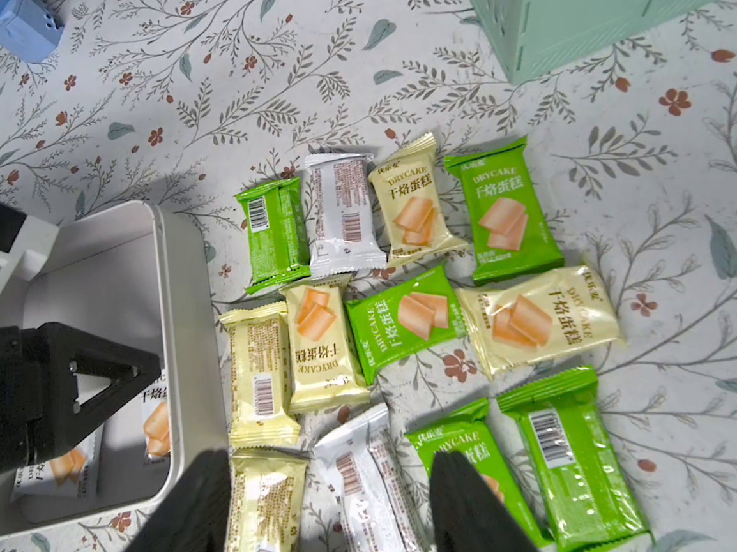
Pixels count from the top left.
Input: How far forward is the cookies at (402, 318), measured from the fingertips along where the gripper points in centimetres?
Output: 16.4 cm
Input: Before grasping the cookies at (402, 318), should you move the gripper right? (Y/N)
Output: Y
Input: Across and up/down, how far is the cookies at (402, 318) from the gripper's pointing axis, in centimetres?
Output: right 4.3 cm, then down 8.6 cm
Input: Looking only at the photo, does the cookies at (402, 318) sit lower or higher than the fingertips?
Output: higher
